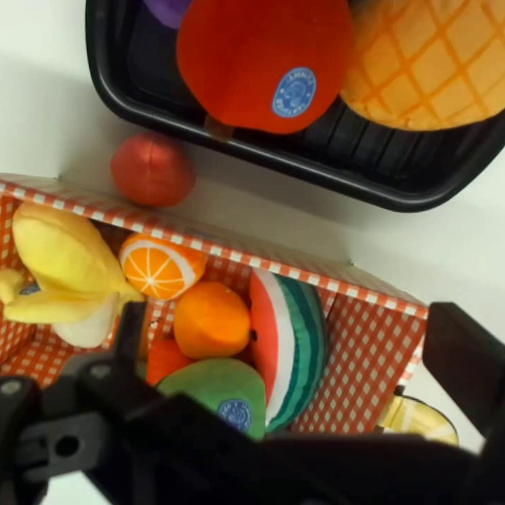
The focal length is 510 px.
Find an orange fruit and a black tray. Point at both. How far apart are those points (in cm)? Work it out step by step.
Orange fruit: at (164, 267), depth ≈ 32.5 cm
Black tray: at (401, 170), depth ≈ 32.6 cm
Offset across the image ≈ 16.2 cm
Depth offset = 32.6 − 32.5 = 0.1 cm
Straight-line distance = √(offset across the image² + depth offset²) = √(16.2² + 0.1²) = 16.2 cm
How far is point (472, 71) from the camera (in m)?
0.230
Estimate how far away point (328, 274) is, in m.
0.262
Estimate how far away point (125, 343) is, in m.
0.129
